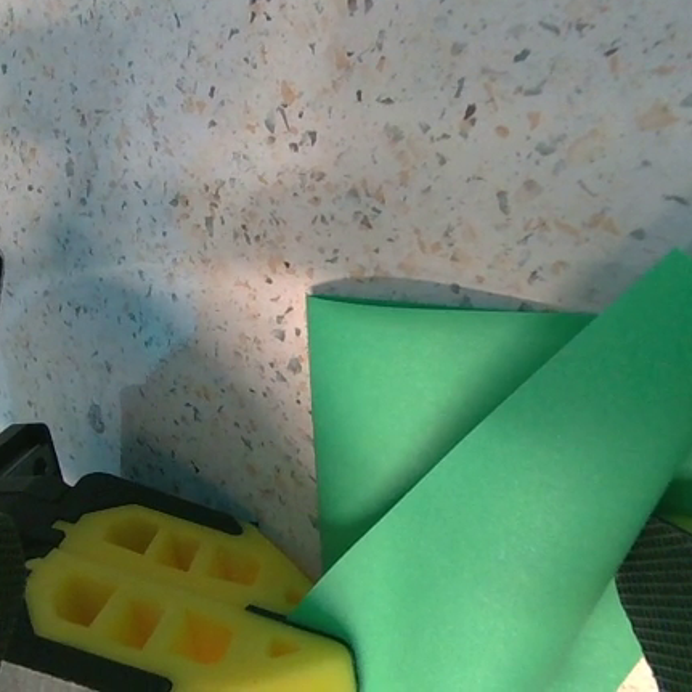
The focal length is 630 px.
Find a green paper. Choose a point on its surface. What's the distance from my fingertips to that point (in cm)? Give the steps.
Where the fingertips would meet: at (323, 546), depth ≈ 9.3 cm
Green paper: at (521, 527), depth ≈ 9.2 cm
Forward = object depth - fingertip depth = 9.2 - 9.3 = -0.1 cm
Right of the fingertips ≈ 2.9 cm
Down from the fingertips ≈ -0.3 cm
Distance = √(forward² + right² + down²) = √((-0.1)² + 2.9² + (-0.3)²) = 2.9 cm
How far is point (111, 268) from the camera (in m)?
0.163
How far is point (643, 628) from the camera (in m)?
0.088
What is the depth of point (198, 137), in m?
0.133
